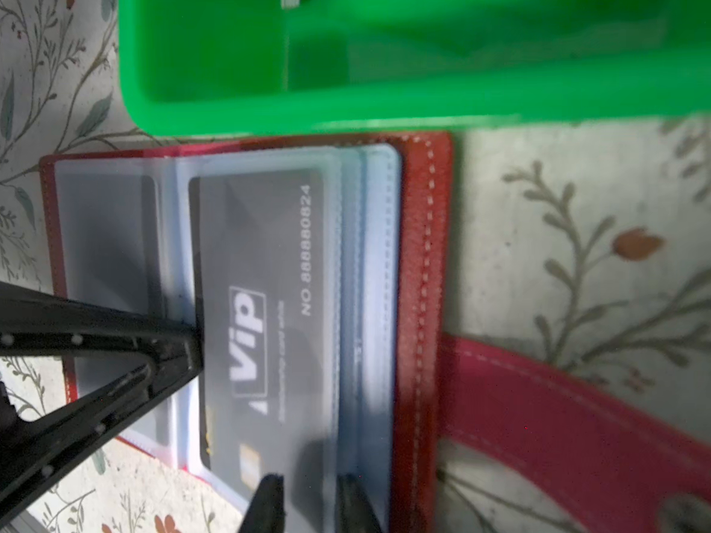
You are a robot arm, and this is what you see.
Q: To tow the green tray seen at 641,12 toward the nearer side edge of the picture, do you pull it right?
A: yes
Q: Suppose the image were accidentally flipped left-to-right. On which side of centre would the green tray seen at 641,12 then be, right or left?
A: left
